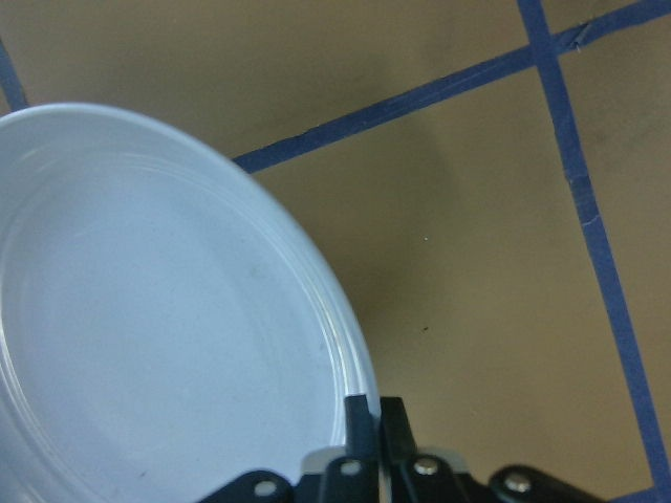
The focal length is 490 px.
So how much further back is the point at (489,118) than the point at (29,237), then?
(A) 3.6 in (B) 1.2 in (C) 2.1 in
C

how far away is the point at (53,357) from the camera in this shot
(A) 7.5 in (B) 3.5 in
A

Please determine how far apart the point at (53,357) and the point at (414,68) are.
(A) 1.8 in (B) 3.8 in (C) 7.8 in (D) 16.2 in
C

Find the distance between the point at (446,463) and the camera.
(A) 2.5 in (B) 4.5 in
B

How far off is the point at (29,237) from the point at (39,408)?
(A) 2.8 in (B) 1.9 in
A

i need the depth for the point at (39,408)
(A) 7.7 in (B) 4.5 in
A

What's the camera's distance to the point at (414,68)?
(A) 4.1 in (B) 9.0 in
B

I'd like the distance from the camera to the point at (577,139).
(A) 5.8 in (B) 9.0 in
B

